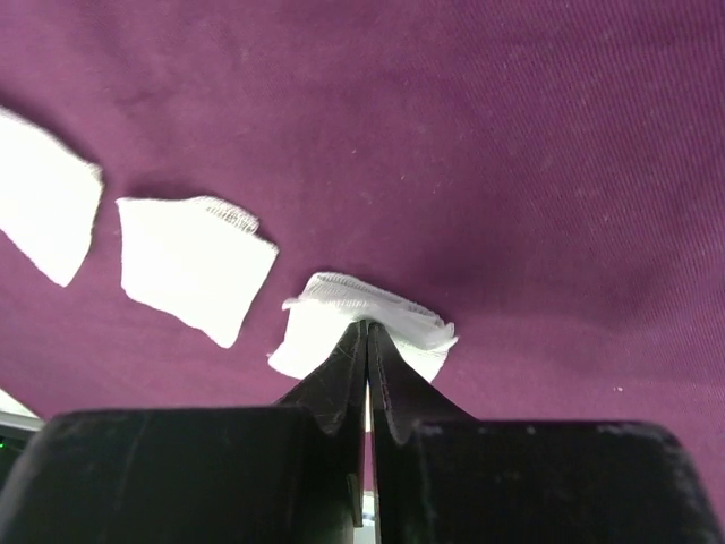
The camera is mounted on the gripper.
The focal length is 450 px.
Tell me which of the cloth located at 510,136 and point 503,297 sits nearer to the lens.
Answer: cloth located at 510,136
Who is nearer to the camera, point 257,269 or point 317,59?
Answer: point 317,59
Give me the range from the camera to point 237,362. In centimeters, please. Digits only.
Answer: 21.0
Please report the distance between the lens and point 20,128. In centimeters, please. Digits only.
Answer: 11.5
